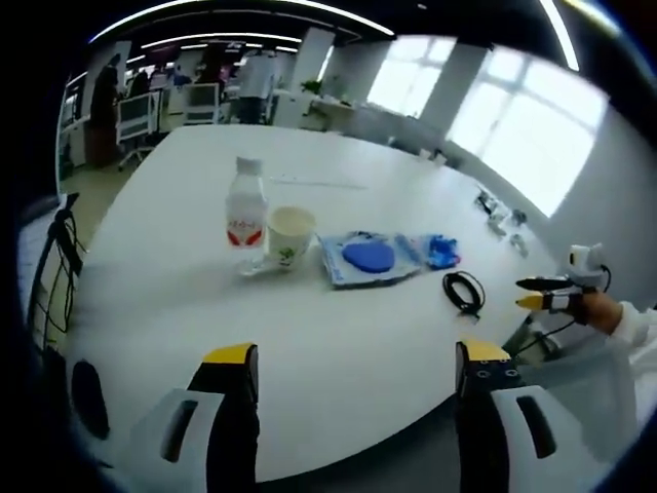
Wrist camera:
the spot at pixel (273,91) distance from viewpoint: 223.7 centimeters
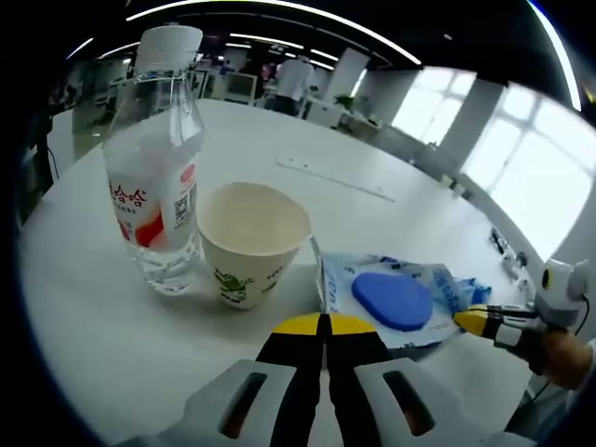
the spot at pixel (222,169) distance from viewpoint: 28.3 centimeters
